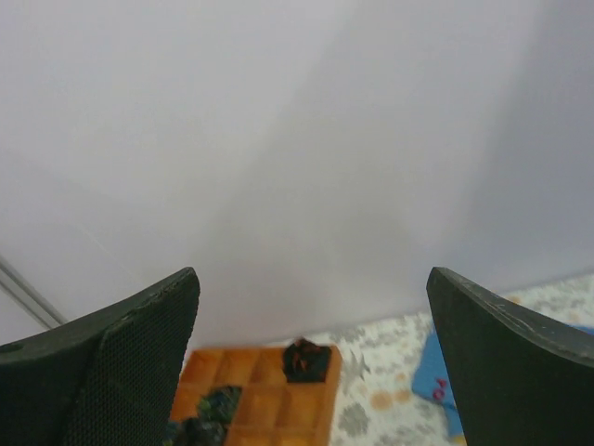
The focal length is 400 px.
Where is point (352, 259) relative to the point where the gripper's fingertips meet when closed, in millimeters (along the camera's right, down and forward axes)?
(99, 50, 614)

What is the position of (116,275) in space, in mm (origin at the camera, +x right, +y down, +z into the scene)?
(-354, 103, 805)

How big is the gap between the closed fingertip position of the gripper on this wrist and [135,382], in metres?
0.071

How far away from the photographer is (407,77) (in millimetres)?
565

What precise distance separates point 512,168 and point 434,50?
24.1 centimetres

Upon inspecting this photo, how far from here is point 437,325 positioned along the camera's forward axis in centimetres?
13.7

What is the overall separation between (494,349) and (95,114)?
25.91 inches

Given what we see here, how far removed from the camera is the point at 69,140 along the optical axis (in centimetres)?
64.2

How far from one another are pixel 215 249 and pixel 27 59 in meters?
0.400

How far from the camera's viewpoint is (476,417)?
4.04 inches

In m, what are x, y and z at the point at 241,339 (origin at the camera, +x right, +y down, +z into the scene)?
(-0.123, 0.263, 0.909)

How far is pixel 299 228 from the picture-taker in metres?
0.724

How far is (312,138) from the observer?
0.625 metres

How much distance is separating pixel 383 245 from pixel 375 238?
0.024 m

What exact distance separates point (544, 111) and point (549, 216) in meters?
0.204

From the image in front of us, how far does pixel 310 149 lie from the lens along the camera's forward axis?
63.5 cm

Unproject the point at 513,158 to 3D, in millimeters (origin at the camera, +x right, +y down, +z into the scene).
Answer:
(350, -104, 629)

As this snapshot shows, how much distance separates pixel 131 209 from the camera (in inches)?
28.06

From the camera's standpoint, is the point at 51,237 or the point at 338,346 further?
the point at 338,346

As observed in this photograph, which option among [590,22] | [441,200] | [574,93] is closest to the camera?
[590,22]

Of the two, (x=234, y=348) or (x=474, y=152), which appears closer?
(x=474, y=152)

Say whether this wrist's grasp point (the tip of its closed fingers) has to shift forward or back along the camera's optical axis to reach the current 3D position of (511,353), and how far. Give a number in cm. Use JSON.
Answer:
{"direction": "back", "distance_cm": 6.5}

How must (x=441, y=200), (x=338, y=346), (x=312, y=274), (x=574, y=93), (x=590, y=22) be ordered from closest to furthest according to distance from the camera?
(x=590, y=22)
(x=574, y=93)
(x=441, y=200)
(x=312, y=274)
(x=338, y=346)

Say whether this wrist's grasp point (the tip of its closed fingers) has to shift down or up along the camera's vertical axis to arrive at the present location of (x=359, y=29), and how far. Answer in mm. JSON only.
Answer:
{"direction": "up", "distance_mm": 278}

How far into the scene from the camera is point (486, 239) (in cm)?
72.4

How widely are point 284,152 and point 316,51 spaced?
0.523ft

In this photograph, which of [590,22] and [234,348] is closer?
[590,22]
